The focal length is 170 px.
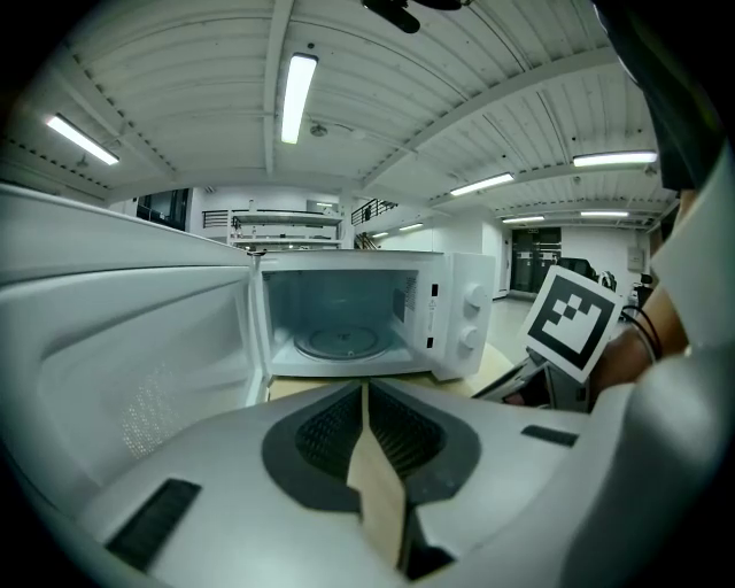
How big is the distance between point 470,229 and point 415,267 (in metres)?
5.309

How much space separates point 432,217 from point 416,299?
5.712 m

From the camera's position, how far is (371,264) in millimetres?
292

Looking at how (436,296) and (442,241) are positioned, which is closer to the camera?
(436,296)

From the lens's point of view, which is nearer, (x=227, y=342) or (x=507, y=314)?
(x=227, y=342)

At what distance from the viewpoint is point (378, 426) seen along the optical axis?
94 millimetres

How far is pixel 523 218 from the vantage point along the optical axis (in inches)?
152.55

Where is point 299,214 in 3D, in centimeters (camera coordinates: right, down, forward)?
(-110.9, -130.4, 255.8)

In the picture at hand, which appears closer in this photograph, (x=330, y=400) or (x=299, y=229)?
(x=330, y=400)

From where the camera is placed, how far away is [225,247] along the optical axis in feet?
0.560

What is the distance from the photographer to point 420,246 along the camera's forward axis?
5375 mm

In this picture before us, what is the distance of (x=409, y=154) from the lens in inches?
87.63

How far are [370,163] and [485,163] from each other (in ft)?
6.985

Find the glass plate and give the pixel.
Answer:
[337, 341]

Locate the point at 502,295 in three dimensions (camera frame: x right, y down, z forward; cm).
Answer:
(457.0, 4.4, 502.1)

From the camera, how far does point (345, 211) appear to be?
329.5 cm

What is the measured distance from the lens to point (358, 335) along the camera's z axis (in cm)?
45.3

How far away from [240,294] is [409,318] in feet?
1.044
